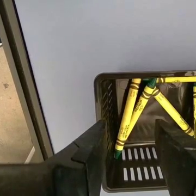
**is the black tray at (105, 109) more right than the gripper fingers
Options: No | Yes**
No

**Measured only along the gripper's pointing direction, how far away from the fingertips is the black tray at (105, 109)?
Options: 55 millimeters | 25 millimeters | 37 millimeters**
37 millimeters

